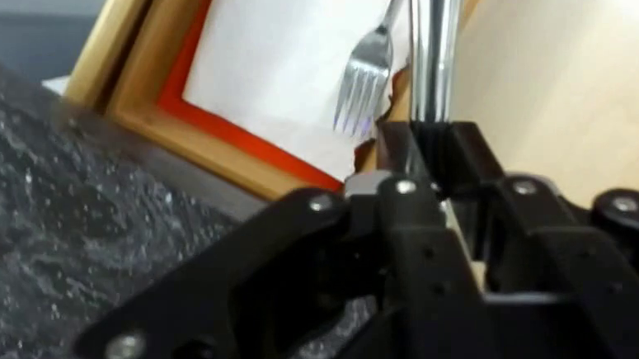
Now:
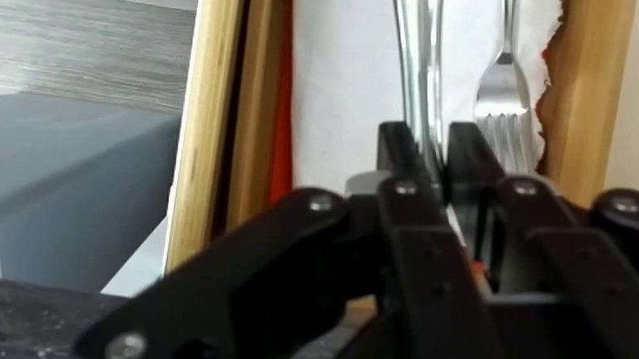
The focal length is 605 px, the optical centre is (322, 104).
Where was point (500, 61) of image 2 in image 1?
[377, 31]
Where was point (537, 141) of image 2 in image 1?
[385, 101]
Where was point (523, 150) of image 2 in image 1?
[370, 103]
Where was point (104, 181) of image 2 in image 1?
[66, 39]
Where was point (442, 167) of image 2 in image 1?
moved
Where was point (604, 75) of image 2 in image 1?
hidden
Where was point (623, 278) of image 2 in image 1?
on the gripper
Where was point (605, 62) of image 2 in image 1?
hidden
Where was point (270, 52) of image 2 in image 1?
out of view
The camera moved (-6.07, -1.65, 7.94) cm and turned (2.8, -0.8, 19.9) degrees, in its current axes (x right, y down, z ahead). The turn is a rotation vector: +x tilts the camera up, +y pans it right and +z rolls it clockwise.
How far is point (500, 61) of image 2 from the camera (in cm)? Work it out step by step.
In image 1: (377, 31)
Lens distortion: small
Without the rotation = (377, 31) rotated by (-2.8, 0.8, -19.9) degrees = (362, 44)
Disparity in x = 362 - 500 = -138 px
Pixels from centre = 362 - 322 = 40 px
Depth = (focal length × move right - pixels from centre × move ahead) / disparity = (605 × (-6.07) - 40 × 7.94) / (-138) = (-3672.35 - 317.6) / (-138) = -3989.95 / (-138) = 28.9 cm
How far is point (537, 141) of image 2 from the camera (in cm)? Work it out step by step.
In image 1: (385, 101)
Lens distortion: small
Without the rotation = (385, 101) rotated by (-2.8, 0.8, -19.9) degrees = (394, 107)
Disparity in x = 394 - 537 = -143 px
Pixels from centre = 394 - 322 = 72 px
Depth = (focal length × move right - pixels from centre × move ahead) / disparity = (605 × (-6.07) - 72 × 7.94) / (-143) = (-3672.35 - 571.68) / (-143) = -4244.03 / (-143) = 29.7 cm
